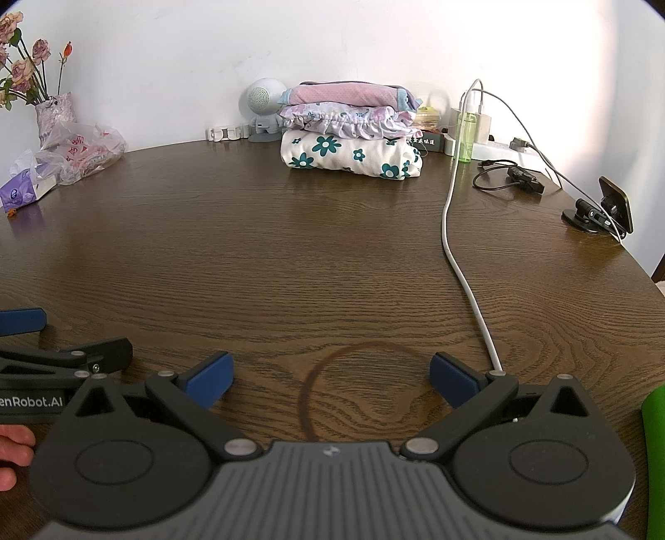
Question: Tell me how far it is between the spot at <459, 236> and the spot at <173, 230>.
(A) 27.6cm
(B) 39.3cm
(C) 13.7cm
(D) 19.4cm
Answer: (A) 27.6cm

Question: Camera-to-spot at <173, 230> range?
(A) 28.1cm
(B) 82.8cm
(C) 16.3cm
(D) 48.2cm
Answer: (A) 28.1cm

Question: I'd like to know the distance between the spot at <153, 141> and the spot at <395, 275>.
(A) 8.7cm
(B) 74.4cm
(C) 36.3cm
(D) 17.7cm
Answer: (B) 74.4cm

Question: Estimate the camera's range to the spot at <395, 275>.
(A) 22.5cm
(B) 67.9cm
(C) 39.1cm
(D) 118.0cm
Answer: (A) 22.5cm

Question: From where the camera stands, is the spot at <124, 469> or the spot at <140, 207> closer?
(A) the spot at <140, 207>
(B) the spot at <124, 469>
Answer: (B) the spot at <124, 469>

Question: Estimate depth: the spot at <553, 97>.
(A) 23.2cm
(B) 45.9cm
Answer: (B) 45.9cm

Question: Less than 20cm from the camera: is that where the spot at <459, 236> is?
(A) Yes
(B) No
Answer: (B) No

Question: is the spot at <153, 141> closer than 44cm to the camera
(A) Yes
(B) No
Answer: (B) No

